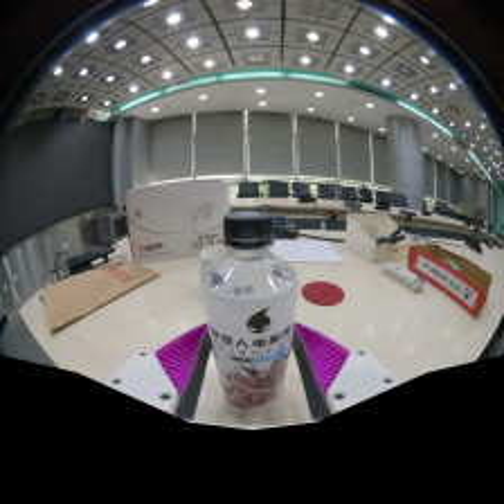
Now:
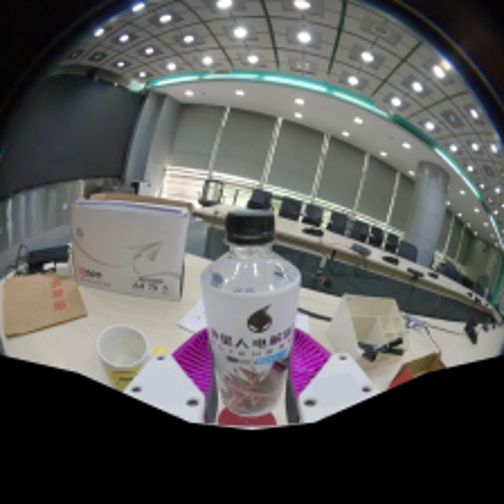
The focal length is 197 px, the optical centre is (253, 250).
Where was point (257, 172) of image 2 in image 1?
[238, 166]
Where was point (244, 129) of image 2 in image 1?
[215, 130]
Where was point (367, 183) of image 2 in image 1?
[343, 149]
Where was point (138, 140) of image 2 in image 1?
[118, 166]
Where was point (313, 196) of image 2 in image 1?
[296, 175]
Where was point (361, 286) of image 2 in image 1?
hidden
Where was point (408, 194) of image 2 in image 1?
[384, 150]
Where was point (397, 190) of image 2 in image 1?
[372, 149]
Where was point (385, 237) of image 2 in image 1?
[374, 195]
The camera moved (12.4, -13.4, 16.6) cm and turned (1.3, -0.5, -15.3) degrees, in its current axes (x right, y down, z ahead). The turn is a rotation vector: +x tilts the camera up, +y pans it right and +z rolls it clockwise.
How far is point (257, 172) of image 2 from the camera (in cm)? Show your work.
In image 1: (238, 166)
Lens distortion: too large to triangulate
Depth by eye: about 467.0 cm
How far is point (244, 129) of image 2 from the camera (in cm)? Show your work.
In image 1: (215, 130)
Lens distortion: too large to triangulate
Depth by eye: about 430.8 cm
